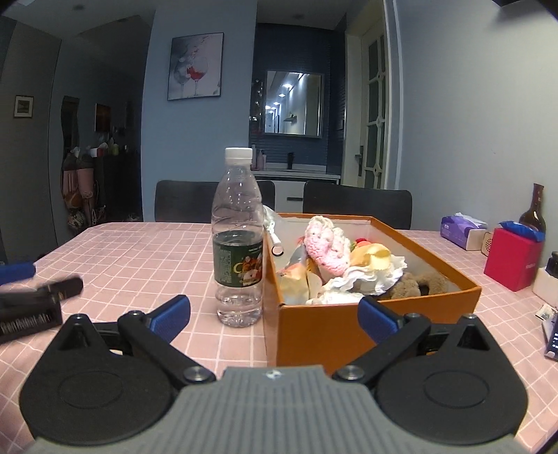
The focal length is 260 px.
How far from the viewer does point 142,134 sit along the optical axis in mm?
1892

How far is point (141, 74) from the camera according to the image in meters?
3.302

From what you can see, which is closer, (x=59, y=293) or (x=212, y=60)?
(x=59, y=293)

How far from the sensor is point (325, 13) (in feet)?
5.850

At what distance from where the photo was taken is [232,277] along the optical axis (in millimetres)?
304

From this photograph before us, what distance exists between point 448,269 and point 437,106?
97.7cm

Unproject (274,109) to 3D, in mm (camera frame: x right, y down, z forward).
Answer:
(6, -1277, 2439)

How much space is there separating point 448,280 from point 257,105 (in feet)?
7.665

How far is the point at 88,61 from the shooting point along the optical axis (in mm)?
2069

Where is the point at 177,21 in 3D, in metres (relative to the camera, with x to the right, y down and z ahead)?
(-0.834, -1.852, 1.578)

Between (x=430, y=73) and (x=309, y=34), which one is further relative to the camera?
(x=309, y=34)

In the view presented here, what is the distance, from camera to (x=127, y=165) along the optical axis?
3.110 meters

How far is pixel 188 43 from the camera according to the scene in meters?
1.656

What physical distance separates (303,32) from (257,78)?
81.1 cm

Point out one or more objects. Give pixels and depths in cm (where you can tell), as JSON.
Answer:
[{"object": "water bottle", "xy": [238, 241]}, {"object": "brown plush toy", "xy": [419, 285], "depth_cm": 29.5}, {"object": "purple tissue pack", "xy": [460, 232], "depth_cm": 66.4}, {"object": "table", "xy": [133, 265], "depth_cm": 48.2}, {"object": "orange box", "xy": [349, 314], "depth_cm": 18.5}, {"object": "dark glass bottle", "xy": [534, 210]}]

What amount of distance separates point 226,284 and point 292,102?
257.3cm

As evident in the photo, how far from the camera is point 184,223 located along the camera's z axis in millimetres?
794

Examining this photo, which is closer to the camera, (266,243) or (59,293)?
(59,293)
